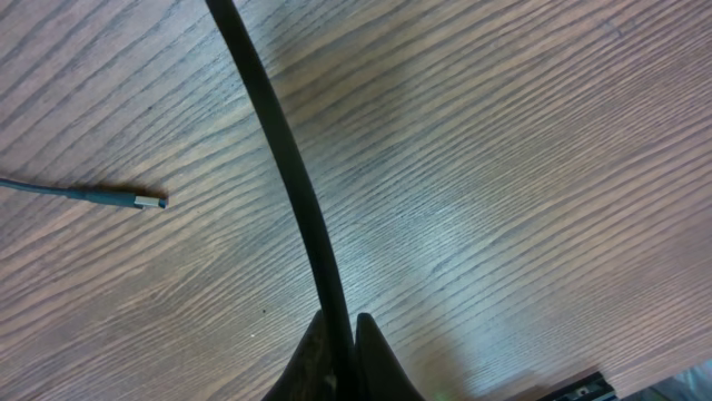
Operator: Which of the spot at (650, 383) and the spot at (164, 352) is at the front, depth-wise?
Robot: spot at (164, 352)
Operator: Looking at this photo, is the spot at (255, 187) or the spot at (653, 213) farther from where the picture was taken?
Robot: spot at (653, 213)
Operator: the depth at the spot at (526, 215), in inches? Leave out the unit.
Robot: 9.7
